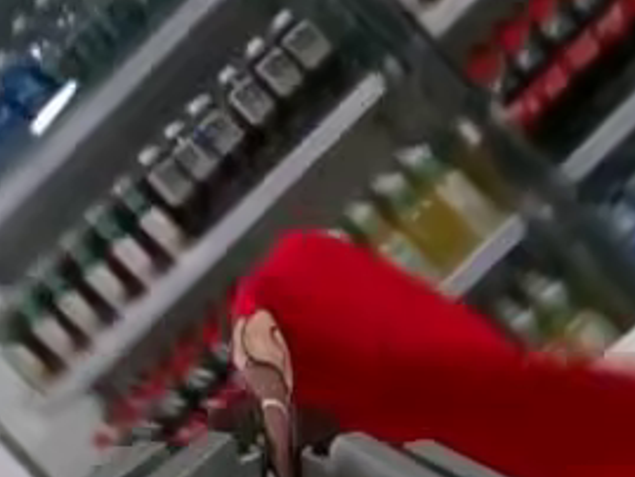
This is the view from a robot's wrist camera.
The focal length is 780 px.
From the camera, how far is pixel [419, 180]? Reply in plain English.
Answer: Around 4.8 ft.
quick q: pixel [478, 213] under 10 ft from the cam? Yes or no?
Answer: Yes.
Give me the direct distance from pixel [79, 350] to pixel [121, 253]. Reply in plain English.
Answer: Close to 0.7 ft.
